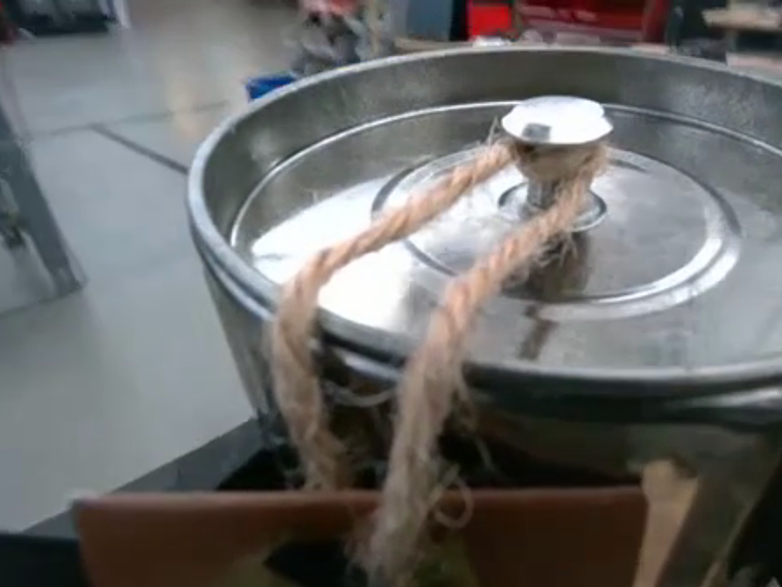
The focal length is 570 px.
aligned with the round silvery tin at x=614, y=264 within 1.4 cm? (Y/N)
N.
